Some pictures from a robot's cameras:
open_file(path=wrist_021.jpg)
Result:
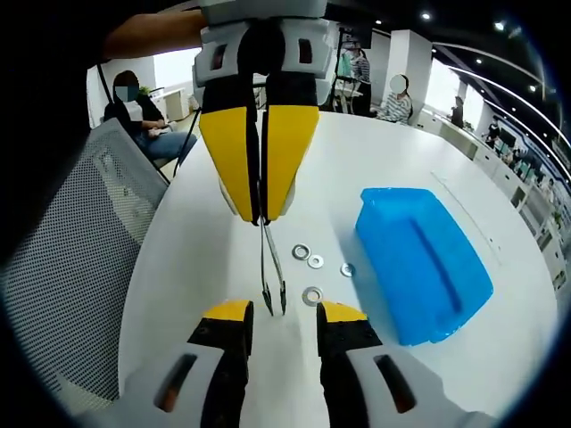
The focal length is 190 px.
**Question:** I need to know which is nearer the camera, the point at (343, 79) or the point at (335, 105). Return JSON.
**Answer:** {"answer": "point at (343, 79)"}

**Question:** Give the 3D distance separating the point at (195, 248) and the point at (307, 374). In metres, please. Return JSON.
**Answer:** {"answer_m": 0.166}

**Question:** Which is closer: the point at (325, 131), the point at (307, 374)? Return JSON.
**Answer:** {"answer": "point at (307, 374)"}

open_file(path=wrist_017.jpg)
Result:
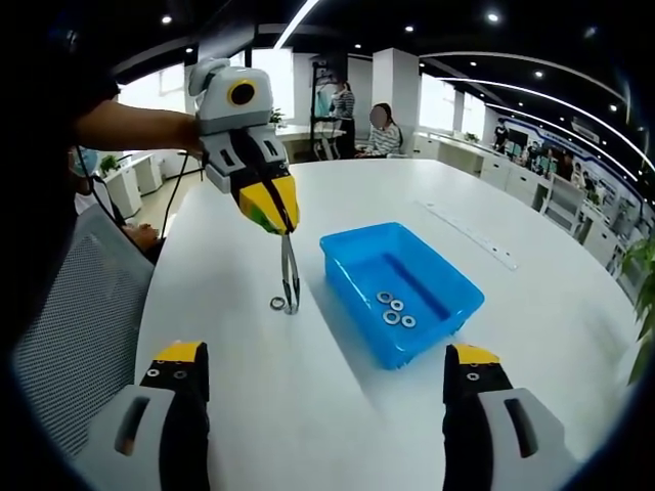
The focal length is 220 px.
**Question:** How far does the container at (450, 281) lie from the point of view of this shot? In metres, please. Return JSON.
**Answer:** {"answer_m": 0.218}

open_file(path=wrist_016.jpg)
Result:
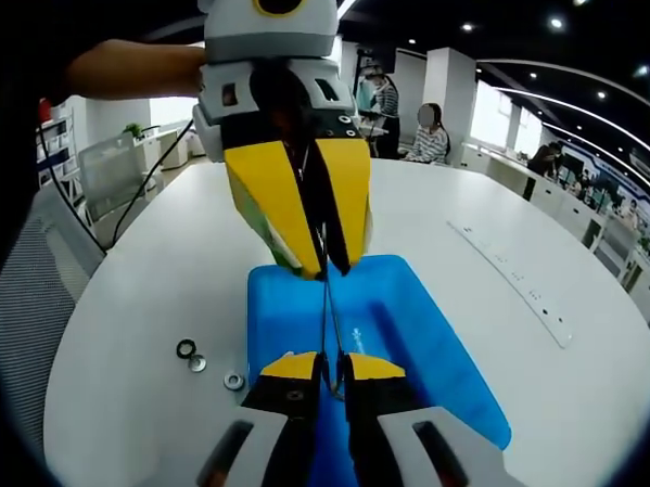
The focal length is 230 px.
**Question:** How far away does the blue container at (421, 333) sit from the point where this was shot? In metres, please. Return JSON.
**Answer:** {"answer_m": 0.143}

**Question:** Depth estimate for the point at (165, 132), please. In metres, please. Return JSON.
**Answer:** {"answer_m": 2.885}

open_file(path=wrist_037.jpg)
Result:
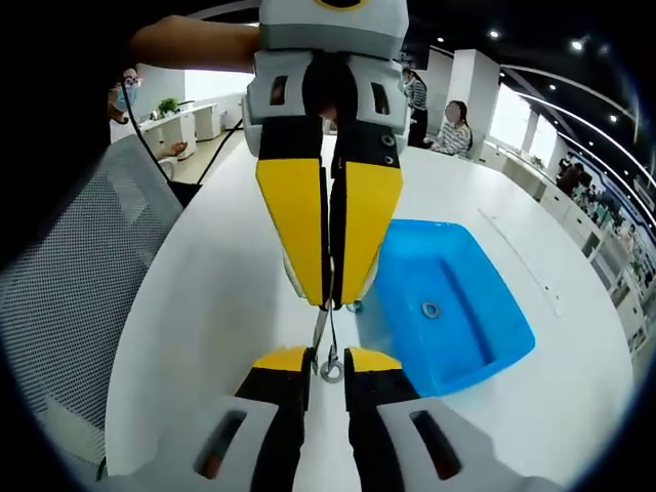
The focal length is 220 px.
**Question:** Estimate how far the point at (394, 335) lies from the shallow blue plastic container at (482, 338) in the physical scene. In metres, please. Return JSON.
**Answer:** {"answer_m": 0.101}

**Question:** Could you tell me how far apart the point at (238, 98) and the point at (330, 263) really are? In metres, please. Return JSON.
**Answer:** {"answer_m": 4.746}

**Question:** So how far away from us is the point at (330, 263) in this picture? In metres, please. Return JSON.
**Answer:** {"answer_m": 0.072}

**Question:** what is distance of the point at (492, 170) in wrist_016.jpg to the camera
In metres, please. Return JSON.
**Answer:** {"answer_m": 2.242}

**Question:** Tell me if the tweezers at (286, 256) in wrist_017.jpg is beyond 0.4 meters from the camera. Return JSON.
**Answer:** {"answer": false}

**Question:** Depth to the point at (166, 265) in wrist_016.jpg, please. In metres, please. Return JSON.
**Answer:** {"answer_m": 0.231}

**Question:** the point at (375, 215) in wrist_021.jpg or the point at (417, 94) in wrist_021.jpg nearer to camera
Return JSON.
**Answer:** {"answer": "point at (375, 215) in wrist_021.jpg"}

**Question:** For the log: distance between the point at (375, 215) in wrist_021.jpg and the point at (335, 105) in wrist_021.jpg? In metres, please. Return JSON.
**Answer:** {"answer_m": 2.335}

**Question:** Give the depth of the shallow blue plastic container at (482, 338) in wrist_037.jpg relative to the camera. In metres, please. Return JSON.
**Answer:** {"answer_m": 0.165}

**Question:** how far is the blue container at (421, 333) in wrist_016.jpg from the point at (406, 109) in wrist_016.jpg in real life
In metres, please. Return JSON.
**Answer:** {"answer_m": 4.596}

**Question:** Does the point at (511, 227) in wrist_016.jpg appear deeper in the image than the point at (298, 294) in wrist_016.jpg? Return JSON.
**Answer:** {"answer": true}

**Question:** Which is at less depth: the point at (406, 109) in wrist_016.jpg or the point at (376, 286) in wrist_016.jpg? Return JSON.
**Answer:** {"answer": "point at (376, 286) in wrist_016.jpg"}

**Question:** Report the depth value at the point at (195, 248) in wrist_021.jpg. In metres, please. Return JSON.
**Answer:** {"answer_m": 0.189}

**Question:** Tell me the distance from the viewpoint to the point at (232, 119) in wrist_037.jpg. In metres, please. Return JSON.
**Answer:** {"answer_m": 3.525}

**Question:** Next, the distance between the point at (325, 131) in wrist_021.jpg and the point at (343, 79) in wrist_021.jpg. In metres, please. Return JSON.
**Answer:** {"answer_m": 1.521}

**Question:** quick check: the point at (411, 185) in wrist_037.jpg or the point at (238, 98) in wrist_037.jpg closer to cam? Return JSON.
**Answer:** {"answer": "point at (411, 185) in wrist_037.jpg"}

